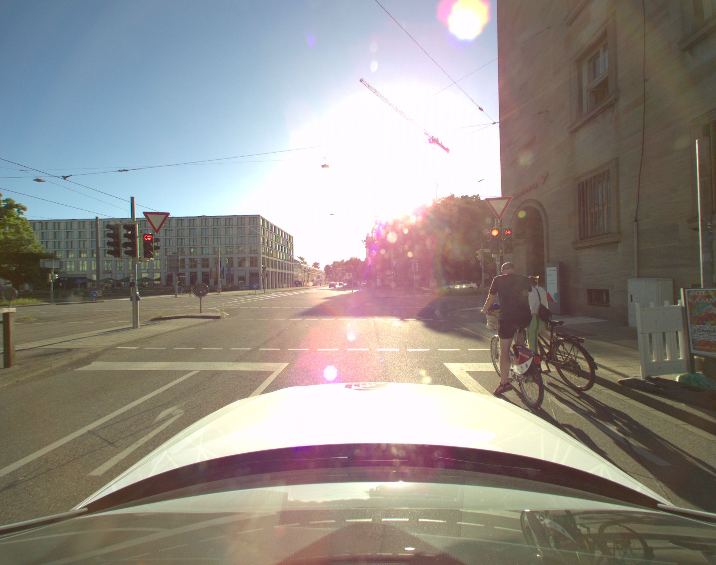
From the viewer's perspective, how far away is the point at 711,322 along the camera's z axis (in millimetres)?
3451

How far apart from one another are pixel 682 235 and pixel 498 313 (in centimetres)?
633

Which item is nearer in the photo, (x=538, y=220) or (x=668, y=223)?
(x=668, y=223)

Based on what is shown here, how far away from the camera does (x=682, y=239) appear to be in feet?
20.5

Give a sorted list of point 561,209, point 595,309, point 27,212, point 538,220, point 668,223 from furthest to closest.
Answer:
point 27,212 > point 538,220 > point 561,209 > point 595,309 > point 668,223

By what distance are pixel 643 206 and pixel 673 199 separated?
0.70m

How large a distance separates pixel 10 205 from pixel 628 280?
237 feet

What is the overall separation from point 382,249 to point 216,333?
4204cm

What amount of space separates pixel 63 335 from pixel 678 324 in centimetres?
1456

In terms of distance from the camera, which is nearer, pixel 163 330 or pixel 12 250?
pixel 163 330

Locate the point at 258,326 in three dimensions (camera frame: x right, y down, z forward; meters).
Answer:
(-3.70, 1.61, 9.51)

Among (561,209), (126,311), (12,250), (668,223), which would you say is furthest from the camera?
(12,250)

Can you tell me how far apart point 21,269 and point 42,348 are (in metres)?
51.4

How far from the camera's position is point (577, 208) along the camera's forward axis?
9.29 metres

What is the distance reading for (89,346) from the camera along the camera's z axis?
657 cm

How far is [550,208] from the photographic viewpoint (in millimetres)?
10695

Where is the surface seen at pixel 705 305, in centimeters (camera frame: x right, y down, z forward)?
(447, 31, 349)

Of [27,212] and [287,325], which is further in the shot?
[27,212]

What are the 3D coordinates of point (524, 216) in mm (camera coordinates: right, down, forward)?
(7929, -3104, 13111)

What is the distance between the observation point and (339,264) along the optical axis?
260 ft

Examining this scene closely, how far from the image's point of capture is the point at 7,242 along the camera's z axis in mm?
35719

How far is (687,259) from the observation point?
619 centimetres

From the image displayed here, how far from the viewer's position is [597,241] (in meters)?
8.45
